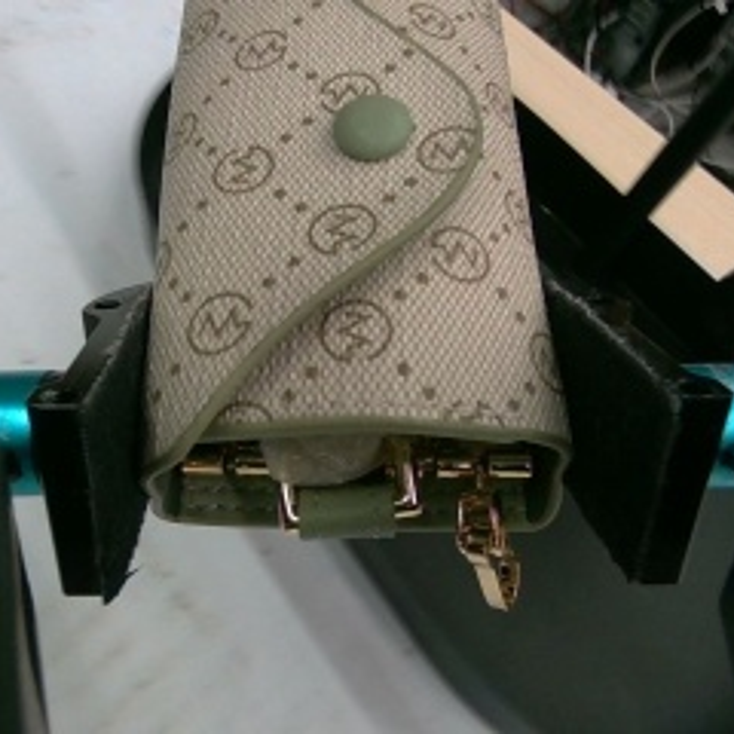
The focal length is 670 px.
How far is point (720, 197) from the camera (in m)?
0.320
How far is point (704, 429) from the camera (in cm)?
7.2
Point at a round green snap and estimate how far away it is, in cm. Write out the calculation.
Pixel: (374, 120)
Opposite edges: (334, 128), (411, 128)
Size in the image = 411 - 334 = 77 px
Actual size ≈ 1.0 cm
Depth = focal length * actual size / size in the image = 670 * 1.0 / 77 = 8.7 cm
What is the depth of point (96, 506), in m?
0.078
